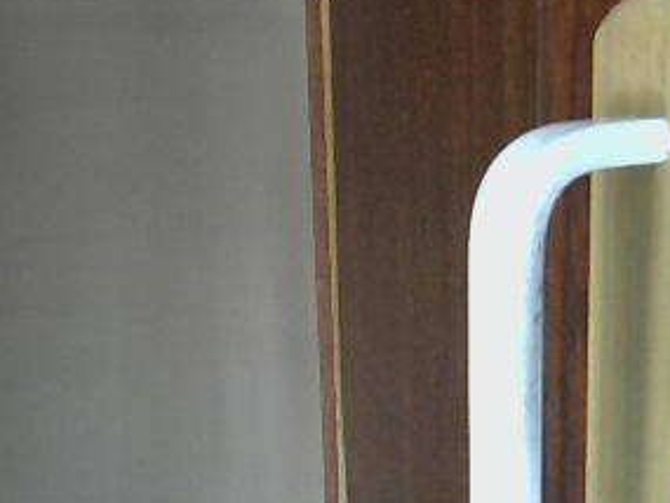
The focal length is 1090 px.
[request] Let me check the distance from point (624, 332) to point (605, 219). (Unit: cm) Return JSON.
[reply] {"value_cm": 2.1}
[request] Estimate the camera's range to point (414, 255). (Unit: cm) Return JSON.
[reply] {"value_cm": 28.2}
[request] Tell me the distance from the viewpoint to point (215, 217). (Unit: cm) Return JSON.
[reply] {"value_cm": 32.3}
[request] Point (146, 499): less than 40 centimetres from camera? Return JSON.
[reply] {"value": true}
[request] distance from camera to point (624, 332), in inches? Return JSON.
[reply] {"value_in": 7.9}
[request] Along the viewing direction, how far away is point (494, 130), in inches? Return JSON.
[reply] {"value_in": 9.6}
